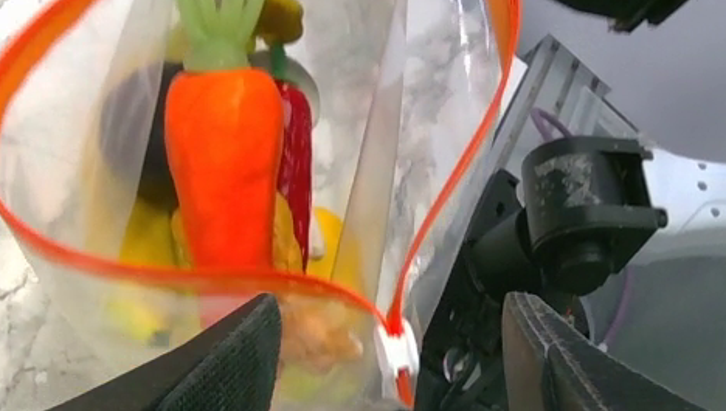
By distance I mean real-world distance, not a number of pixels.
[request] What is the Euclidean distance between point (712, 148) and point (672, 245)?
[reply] 36.8 centimeters
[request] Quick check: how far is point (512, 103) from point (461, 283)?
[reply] 21.9 centimeters
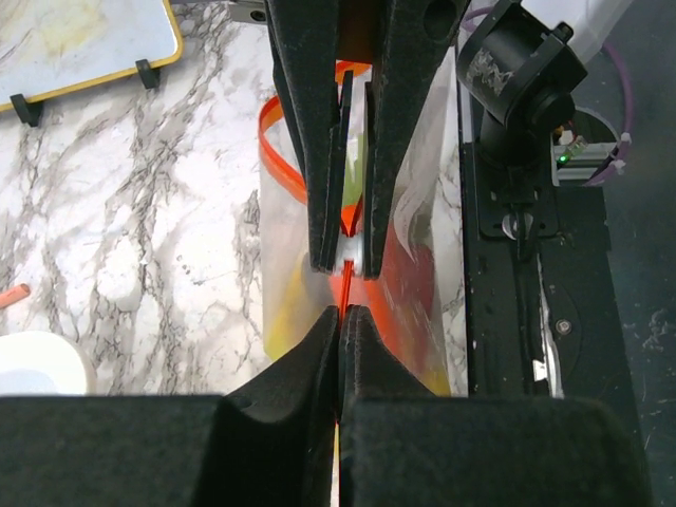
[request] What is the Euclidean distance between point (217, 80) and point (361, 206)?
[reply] 47.4 centimeters
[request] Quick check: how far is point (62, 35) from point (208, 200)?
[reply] 26.1 centimeters
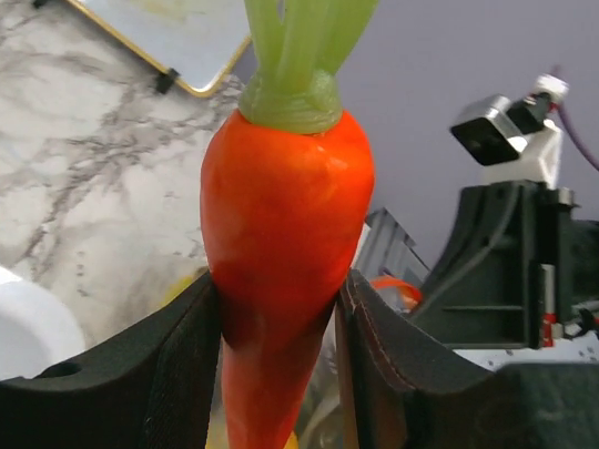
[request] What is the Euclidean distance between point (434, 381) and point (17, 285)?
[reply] 24.1 centimeters
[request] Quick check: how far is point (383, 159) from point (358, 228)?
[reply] 66.9 centimeters
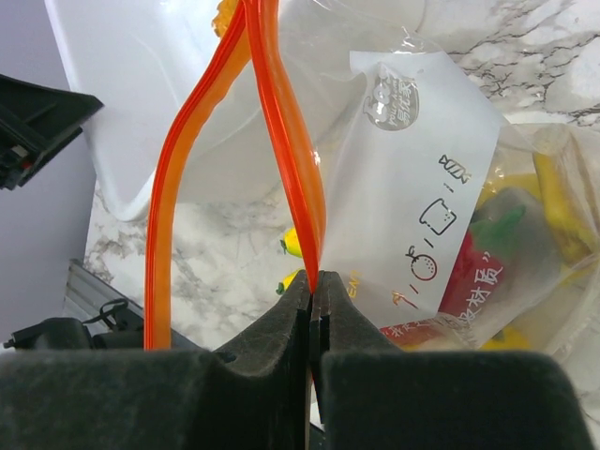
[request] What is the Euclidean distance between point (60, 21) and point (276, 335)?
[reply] 51.3 centimeters
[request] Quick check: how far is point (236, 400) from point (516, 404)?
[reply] 2.7 centimeters
